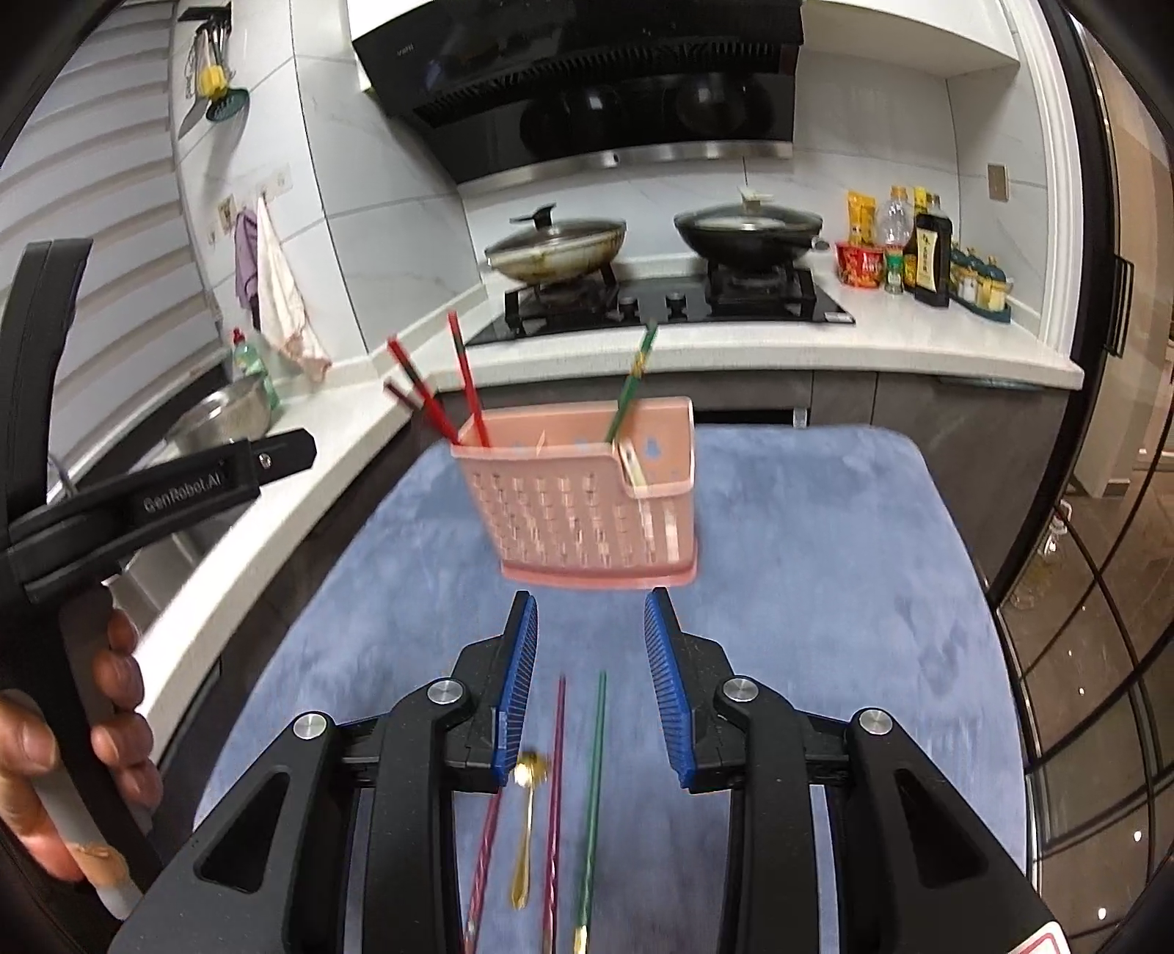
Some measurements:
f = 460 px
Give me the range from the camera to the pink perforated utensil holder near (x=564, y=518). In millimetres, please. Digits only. 358
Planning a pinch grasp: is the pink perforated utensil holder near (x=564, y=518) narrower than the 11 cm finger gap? No
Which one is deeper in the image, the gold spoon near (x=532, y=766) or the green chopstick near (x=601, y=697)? green chopstick
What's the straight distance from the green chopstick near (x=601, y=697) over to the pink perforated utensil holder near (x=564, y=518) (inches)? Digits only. 5.6
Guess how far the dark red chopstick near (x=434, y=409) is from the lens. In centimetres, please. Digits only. 32.1
